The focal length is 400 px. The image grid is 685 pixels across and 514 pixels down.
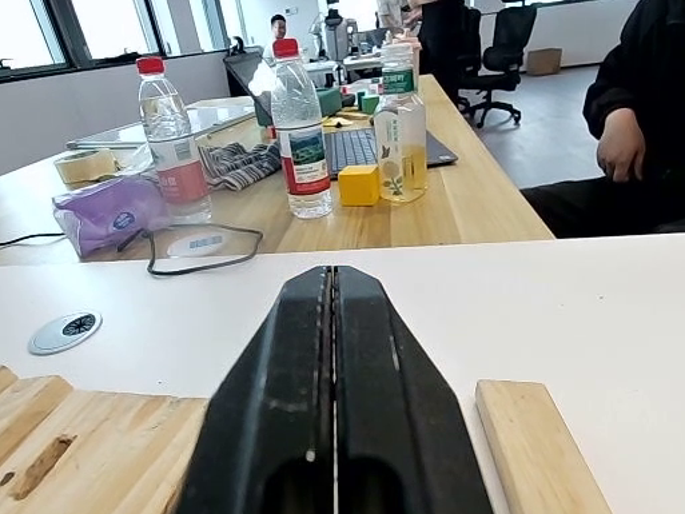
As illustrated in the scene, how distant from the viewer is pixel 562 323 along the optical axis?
0.296 m

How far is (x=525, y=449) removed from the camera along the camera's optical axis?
0.193 meters

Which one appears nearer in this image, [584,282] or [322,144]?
[584,282]

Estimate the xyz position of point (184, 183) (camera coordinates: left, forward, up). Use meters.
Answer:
(0.223, 0.568, 0.104)

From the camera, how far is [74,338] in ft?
1.141

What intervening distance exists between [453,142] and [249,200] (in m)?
0.463

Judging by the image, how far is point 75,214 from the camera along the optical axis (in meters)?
0.521

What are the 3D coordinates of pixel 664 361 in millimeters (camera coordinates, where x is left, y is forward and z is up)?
(-196, 254, -64)

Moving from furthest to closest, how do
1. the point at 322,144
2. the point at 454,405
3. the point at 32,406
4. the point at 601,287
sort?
1. the point at 322,144
2. the point at 601,287
3. the point at 32,406
4. the point at 454,405

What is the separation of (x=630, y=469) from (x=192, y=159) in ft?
1.851

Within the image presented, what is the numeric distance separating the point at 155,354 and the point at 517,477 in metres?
0.266

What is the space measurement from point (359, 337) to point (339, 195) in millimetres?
532

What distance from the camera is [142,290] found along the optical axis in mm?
410

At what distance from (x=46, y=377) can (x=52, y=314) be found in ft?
0.460

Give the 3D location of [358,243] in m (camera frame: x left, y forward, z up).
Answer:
(-0.019, 0.482, 0.016)

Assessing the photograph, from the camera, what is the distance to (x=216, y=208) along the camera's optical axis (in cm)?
64.9

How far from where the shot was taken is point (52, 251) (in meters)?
0.566

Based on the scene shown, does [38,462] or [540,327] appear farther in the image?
[540,327]

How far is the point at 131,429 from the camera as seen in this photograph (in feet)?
0.727

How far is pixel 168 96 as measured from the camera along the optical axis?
534mm

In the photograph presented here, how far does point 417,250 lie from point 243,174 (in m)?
0.447

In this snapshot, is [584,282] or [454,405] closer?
[454,405]

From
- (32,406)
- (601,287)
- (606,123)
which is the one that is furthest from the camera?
(606,123)
